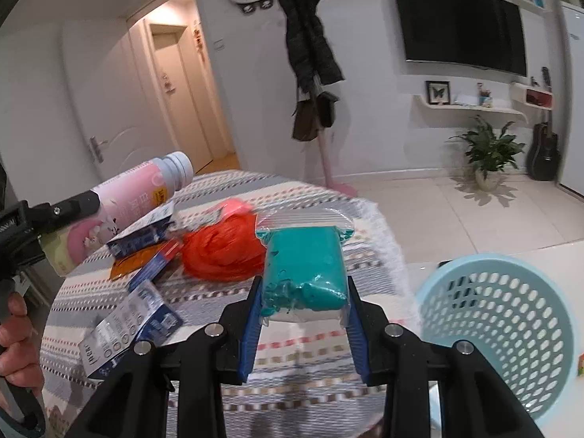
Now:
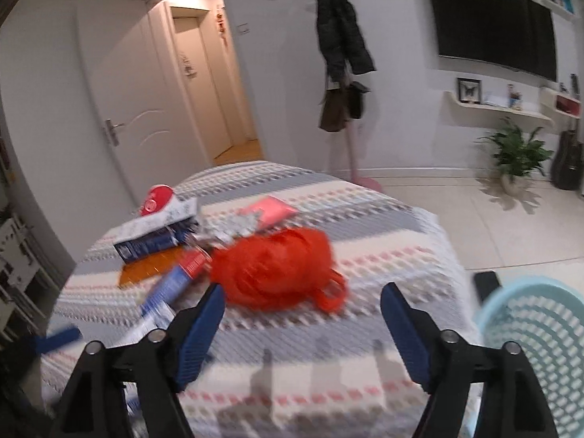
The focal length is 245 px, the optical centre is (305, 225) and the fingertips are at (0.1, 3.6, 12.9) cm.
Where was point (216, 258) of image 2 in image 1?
[185, 243]
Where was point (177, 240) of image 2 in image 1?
[158, 236]
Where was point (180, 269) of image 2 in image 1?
[159, 255]
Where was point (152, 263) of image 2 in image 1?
[138, 258]
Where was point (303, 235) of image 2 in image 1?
[244, 217]
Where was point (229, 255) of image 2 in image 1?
[193, 237]
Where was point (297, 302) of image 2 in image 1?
[249, 276]
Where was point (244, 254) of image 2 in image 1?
[202, 235]
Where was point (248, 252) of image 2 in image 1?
[205, 233]
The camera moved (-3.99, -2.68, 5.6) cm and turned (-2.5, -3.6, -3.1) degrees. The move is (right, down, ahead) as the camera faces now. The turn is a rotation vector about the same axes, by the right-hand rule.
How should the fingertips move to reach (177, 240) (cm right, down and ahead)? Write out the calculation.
In image 1: (158, 236)
Lens distortion: noticeable, but triangulation still works here
Without the rotation = (158, 236) rotated by (2.5, 3.6, 3.1) degrees = (178, 218)
Disparity in y = 218 - 240 = -22 px
Pixels from centre = 218 - 225 = -7 px
Depth = (focal length × move down - pixels from centre × move ahead) / disparity = (245 × (-2.68) - (-7) × 5.6) / (-22) = (-656.6 - (-39.2)) / (-22) = -617.4 / (-22) = 28.1 cm
Right of the camera ≈ -16.3 cm
Down from the camera ≈ 1.8 cm
Offset = (right, down, depth) - fingertips = (-16.3, 1.8, 28.1) - (0.1, 3.6, 12.9) = (-16.4, -1.8, 15.2) cm
Between the fingers? no
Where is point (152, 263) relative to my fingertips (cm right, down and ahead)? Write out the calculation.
In image 1: (138, 258)
Lens distortion: too large to triangulate
Estimated depth ≈ 26.5 cm
Right of the camera ≈ -19.5 cm
Down from the camera ≈ 4.9 cm
Offset = (right, down, depth) - fingertips = (-19.5, 4.9, 26.5) - (0.1, 3.6, 12.9) = (-19.6, 1.3, 13.6) cm
Between the fingers? no
